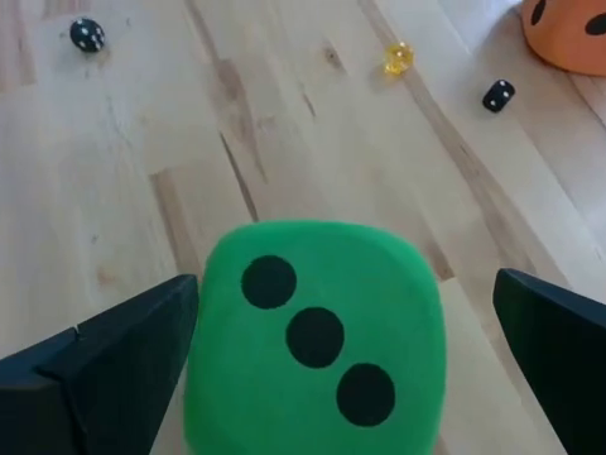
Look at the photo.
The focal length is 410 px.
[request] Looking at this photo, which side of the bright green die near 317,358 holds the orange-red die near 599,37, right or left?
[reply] right
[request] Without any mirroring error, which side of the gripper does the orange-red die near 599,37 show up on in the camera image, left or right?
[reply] right
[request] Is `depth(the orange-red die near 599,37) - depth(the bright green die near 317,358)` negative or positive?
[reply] positive
